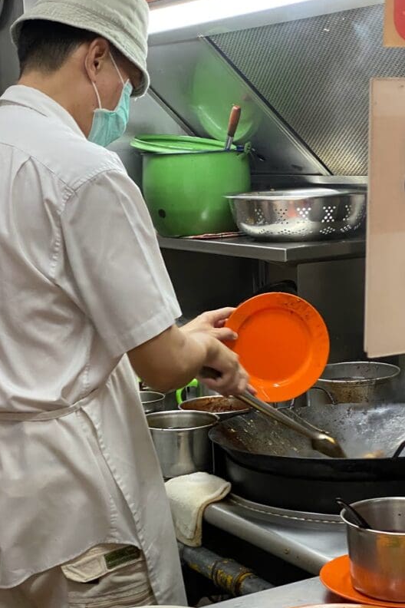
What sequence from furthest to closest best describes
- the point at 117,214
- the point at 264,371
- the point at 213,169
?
the point at 213,169
the point at 264,371
the point at 117,214

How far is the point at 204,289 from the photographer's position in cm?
331

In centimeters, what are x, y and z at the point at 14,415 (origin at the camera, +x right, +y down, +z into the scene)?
(-37, 22, 186)

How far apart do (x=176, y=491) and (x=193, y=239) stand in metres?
0.91

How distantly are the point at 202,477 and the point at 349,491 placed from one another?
0.47 metres

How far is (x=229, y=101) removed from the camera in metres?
3.05

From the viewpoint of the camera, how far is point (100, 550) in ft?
6.35

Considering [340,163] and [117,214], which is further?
[340,163]

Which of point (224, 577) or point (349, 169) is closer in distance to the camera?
point (224, 577)

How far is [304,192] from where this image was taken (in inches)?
104

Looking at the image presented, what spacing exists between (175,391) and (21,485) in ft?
3.40

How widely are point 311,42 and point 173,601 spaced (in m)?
1.48

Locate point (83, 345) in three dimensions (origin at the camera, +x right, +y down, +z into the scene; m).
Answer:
(-0.23, 0.08, 1.86)

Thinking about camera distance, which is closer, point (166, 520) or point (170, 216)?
point (166, 520)

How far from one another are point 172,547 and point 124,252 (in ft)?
2.21

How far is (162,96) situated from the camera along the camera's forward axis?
3305 mm

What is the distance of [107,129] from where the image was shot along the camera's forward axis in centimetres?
214

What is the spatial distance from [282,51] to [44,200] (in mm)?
1149

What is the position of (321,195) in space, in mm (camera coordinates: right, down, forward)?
(306, -280, 2447)

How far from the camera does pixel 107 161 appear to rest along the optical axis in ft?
5.89

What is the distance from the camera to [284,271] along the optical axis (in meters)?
3.09

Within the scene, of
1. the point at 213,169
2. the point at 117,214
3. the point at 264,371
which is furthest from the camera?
the point at 213,169

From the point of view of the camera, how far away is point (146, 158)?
298 centimetres
